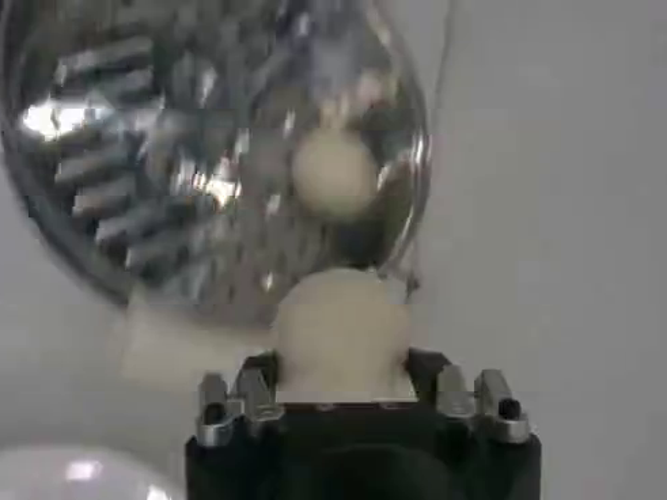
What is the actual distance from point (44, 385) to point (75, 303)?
69 millimetres

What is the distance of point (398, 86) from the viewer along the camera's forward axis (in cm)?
36.4

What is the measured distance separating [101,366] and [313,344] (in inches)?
10.85

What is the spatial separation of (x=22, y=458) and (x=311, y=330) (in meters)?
0.306

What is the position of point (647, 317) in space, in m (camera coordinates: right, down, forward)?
(0.288, 0.062, 0.406)

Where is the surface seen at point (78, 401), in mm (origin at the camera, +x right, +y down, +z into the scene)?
(-211, 125, 357)

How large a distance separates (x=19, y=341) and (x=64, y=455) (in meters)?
0.098

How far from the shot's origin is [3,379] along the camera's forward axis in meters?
0.340

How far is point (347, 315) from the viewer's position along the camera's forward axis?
18.5 cm

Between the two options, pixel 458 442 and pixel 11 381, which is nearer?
pixel 458 442

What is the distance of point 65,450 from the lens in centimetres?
34.5

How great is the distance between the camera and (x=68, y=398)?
35.5 cm

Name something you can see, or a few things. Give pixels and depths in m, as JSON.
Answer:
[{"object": "cream-white baozi", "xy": [340, 330], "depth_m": 0.182}]

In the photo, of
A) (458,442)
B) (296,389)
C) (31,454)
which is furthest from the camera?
(31,454)

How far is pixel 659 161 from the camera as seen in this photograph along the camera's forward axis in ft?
1.410

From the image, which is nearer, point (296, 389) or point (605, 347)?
point (296, 389)

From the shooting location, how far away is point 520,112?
0.463 metres

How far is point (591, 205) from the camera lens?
16.70 inches
